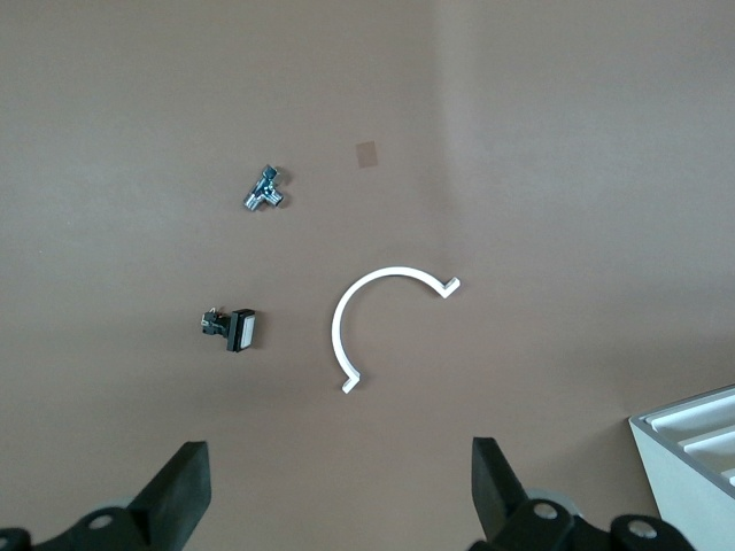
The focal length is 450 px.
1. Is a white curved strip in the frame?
yes
